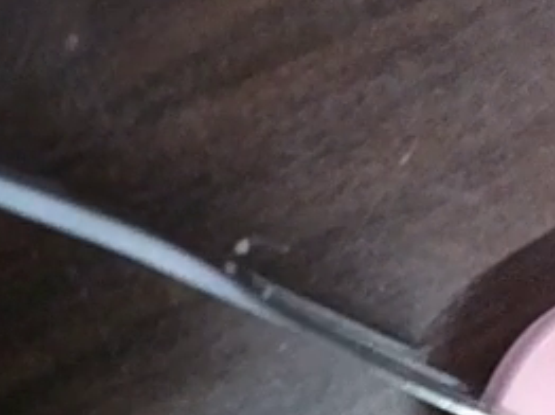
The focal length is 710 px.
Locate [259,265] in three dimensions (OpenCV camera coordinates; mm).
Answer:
(-3, 11, 136)

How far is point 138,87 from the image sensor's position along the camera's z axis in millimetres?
128

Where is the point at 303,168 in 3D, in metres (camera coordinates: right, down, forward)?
(0.005, -0.008, 0.138)

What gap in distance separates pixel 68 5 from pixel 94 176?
32mm

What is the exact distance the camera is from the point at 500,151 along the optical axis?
0.498 ft

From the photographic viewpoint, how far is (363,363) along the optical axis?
0.469 ft

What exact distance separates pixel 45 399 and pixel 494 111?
110 millimetres

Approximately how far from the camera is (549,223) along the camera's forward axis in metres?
0.16

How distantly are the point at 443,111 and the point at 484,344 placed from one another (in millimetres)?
51

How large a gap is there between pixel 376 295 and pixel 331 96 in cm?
4.0

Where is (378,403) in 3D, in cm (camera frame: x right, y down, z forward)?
(2.2, 4.0, 14.4)

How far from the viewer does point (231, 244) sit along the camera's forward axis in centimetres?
13.4

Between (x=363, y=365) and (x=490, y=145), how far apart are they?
0.06 m

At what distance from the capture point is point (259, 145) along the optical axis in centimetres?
13.5

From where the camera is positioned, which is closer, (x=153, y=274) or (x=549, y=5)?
(x=153, y=274)

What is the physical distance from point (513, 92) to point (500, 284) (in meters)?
0.04

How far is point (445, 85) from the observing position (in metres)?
0.15

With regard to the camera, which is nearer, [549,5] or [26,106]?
[26,106]

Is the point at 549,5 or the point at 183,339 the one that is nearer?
the point at 183,339

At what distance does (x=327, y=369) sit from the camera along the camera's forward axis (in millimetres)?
141

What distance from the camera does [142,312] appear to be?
12.9 centimetres
